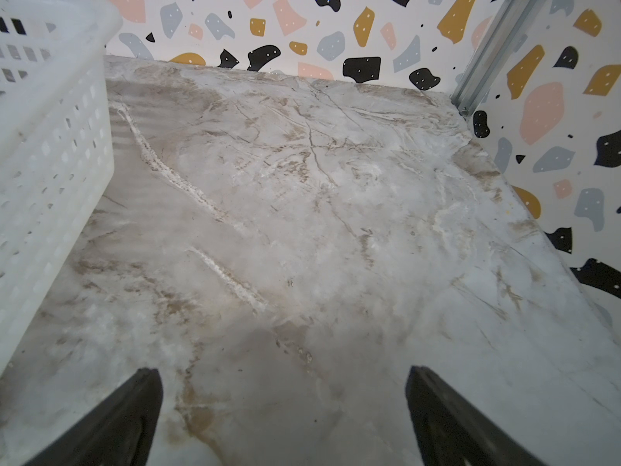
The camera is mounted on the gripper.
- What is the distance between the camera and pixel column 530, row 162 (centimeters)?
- About 34.8 centimeters.
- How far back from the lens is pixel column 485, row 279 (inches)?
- About 8.4 inches.
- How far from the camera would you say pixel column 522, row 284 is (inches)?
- About 8.6 inches.
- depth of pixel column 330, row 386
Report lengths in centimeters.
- About 14.9 centimeters.
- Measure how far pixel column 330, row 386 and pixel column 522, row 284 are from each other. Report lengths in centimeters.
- About 17.1 centimeters.
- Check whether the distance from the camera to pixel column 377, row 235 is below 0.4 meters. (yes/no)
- Yes.
